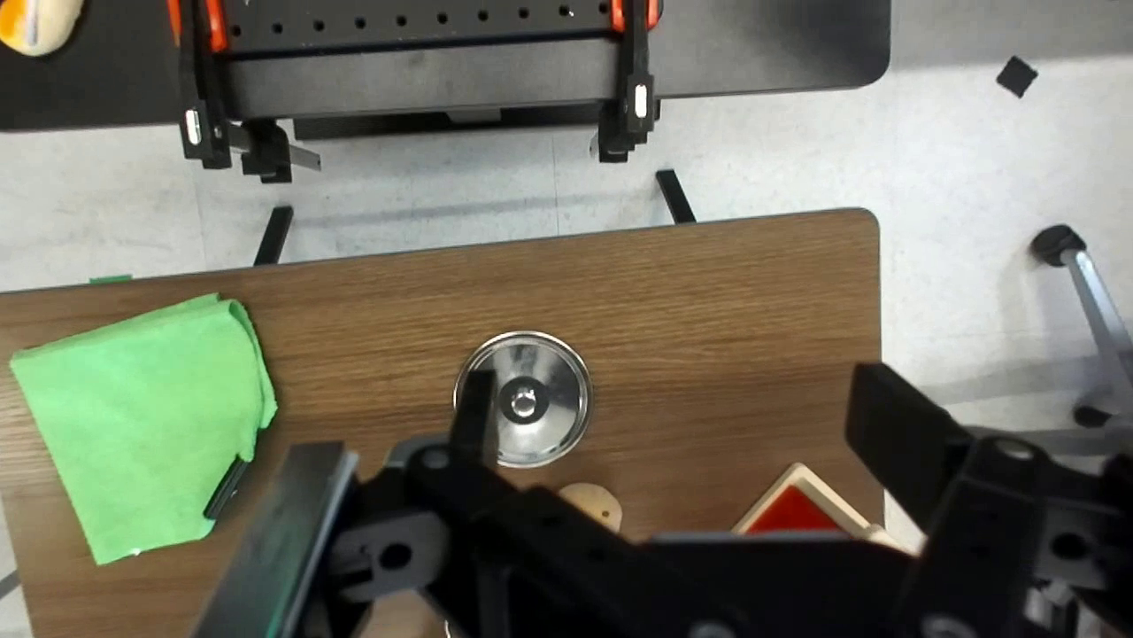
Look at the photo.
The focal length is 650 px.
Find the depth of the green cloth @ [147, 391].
About 435 millimetres.

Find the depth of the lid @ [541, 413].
About 462 millimetres.

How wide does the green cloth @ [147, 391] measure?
About 155 millimetres.

